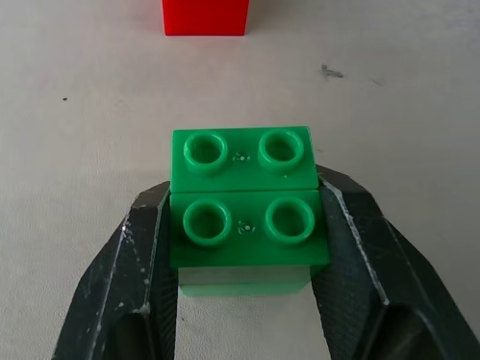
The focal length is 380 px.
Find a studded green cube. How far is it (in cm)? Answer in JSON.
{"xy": [247, 231], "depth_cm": 8.0}
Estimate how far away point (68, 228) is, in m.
0.115
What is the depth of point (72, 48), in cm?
14.4
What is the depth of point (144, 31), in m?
0.147
